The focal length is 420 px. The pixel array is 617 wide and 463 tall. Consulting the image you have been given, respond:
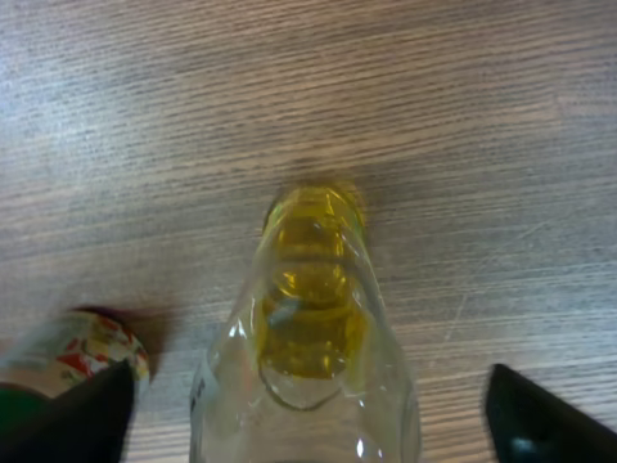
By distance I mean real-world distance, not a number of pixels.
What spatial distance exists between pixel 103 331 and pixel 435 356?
16.7cm

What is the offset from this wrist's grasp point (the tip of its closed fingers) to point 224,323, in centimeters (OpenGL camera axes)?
(-4.3, -1.2, -11.9)

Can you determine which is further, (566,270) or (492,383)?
(566,270)

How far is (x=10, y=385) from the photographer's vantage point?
0.511ft

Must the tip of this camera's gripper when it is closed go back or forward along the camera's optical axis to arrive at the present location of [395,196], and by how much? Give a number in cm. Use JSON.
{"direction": "forward", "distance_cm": 9.5}

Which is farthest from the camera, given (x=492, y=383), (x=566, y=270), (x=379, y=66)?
(x=566, y=270)

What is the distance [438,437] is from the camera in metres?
0.23

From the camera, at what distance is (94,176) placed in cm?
19.3

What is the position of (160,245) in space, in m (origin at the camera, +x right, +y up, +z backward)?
(-0.072, -0.007, -0.202)

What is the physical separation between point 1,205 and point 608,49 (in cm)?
27.8

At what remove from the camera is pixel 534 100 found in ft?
0.57

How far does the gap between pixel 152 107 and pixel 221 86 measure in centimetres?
3.2

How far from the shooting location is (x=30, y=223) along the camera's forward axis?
7.90 inches

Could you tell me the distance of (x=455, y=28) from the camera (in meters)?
0.17

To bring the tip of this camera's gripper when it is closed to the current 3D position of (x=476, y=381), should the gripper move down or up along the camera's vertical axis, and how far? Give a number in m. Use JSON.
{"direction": "down", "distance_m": 0.045}

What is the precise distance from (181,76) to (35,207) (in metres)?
0.10

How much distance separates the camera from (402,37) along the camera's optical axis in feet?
0.56

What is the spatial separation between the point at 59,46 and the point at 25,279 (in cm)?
11.5

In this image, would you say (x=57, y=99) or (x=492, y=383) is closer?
(x=492, y=383)

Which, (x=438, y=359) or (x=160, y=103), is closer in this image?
(x=160, y=103)

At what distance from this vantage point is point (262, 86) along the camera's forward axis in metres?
0.18

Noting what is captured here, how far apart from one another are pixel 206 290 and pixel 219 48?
0.11 meters

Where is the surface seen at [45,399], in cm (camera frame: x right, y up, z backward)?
(-9.9, -6.3, -15.6)

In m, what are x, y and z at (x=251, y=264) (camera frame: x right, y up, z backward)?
(-0.028, -0.016, -0.203)

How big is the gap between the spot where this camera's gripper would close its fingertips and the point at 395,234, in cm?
11.4

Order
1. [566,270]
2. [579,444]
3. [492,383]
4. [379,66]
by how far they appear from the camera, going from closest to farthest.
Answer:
1. [579,444]
2. [492,383]
3. [379,66]
4. [566,270]

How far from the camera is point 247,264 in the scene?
20.3 cm
